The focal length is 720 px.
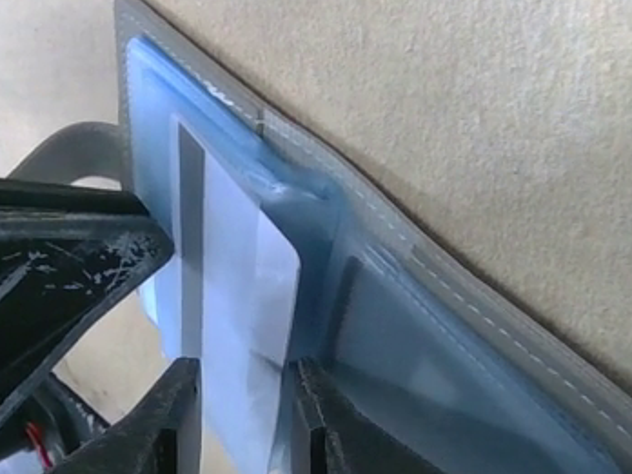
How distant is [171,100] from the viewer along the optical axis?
15.6 centimetres

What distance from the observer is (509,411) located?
0.363 ft

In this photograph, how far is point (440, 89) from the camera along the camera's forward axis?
0.111m

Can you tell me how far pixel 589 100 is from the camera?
9.4 centimetres

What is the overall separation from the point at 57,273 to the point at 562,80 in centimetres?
11.8

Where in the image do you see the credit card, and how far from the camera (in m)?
[247,287], 0.152 m

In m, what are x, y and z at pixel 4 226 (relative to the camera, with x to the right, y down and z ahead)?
(-0.068, -0.003, 0.152)

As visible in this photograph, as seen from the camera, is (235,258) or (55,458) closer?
(235,258)

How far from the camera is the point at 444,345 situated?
118 millimetres

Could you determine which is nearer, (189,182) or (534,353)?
(534,353)

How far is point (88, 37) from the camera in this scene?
19.9 centimetres

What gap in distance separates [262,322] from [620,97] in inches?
3.38

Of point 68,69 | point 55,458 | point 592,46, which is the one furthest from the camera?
point 55,458

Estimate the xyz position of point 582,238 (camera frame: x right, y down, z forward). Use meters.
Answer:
(0.036, 0.000, 0.101)

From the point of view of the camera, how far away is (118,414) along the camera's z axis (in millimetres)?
332

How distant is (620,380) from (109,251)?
115 millimetres

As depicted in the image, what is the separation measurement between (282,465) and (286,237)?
9.9cm

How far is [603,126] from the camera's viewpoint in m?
0.093
